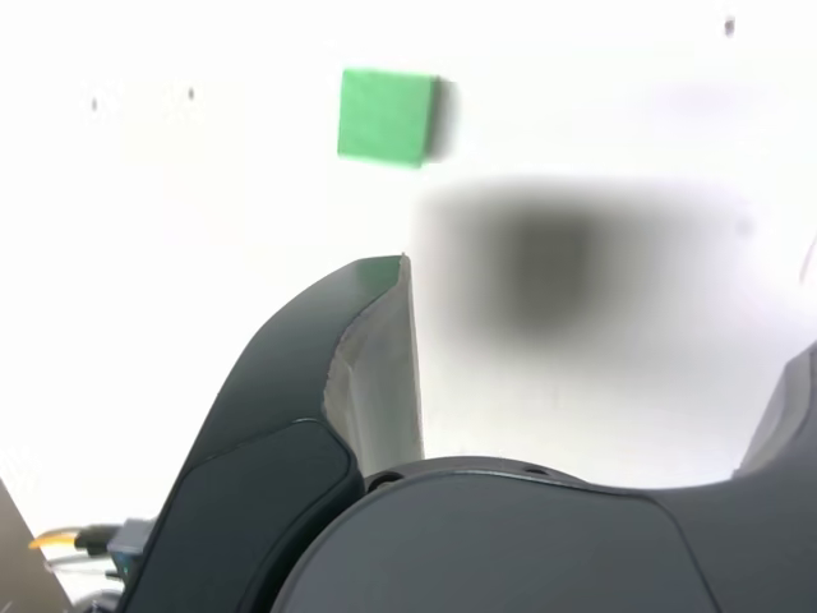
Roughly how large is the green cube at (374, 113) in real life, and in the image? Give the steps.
True size ≈ 4.0 cm
Edge pixels: (341, 109), (429, 122)
Size in pixels = √((429 - 341)² + (122 - 109)²) = 89 px
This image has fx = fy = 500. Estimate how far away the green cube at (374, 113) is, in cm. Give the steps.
Depth = focal length × true size / size in pixels = 500 × 4.0 / 89 = 22.5 cm
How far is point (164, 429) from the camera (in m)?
0.37
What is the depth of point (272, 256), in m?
0.30
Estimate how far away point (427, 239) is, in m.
0.28
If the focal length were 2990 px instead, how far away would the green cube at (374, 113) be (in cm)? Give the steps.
Depth = focal length × true size / size in pixels = 2990 × 4.0 / 89 = 134.4 cm
